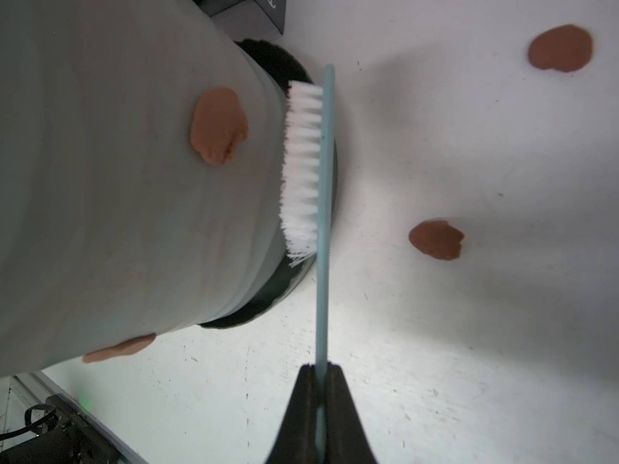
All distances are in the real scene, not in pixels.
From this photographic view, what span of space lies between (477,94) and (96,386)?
0.489 meters

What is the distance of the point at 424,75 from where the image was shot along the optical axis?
16.1 centimetres

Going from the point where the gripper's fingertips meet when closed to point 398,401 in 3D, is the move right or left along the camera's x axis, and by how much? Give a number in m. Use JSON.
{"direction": "right", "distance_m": 0.052}

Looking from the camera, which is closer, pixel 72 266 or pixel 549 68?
pixel 72 266

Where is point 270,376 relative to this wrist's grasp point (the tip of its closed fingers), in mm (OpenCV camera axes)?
(-33, 55, 109)

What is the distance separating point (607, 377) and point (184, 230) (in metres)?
0.196

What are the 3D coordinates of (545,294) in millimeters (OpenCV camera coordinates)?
(116, 29, 127)

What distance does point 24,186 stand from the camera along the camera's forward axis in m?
0.068

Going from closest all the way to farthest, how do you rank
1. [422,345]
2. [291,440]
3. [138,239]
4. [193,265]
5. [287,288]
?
[291,440] < [138,239] < [193,265] < [422,345] < [287,288]

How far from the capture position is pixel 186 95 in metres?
0.100

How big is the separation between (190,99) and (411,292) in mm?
146

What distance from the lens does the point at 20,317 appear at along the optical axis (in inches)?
3.11

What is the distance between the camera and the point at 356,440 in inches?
2.47

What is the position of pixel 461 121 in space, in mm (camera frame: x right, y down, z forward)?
(88, -60, 149)

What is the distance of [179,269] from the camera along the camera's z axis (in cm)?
11.6

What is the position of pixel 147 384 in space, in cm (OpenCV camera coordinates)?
(-17.5, 15.4, 28.4)

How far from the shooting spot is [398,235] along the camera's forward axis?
162 millimetres

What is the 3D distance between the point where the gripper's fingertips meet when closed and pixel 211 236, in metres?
0.073

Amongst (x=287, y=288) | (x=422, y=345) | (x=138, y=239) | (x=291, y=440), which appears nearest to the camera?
(x=291, y=440)

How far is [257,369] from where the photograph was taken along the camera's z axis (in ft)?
0.691

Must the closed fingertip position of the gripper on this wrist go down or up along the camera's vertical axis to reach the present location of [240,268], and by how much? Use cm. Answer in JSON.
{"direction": "up", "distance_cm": 3.1}

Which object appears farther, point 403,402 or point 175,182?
point 403,402

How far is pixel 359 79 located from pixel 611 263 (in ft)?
0.543

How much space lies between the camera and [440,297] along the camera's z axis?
14.9 centimetres

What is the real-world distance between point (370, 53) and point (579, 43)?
10.9cm

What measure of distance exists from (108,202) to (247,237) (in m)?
0.065

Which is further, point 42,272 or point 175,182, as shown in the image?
point 175,182
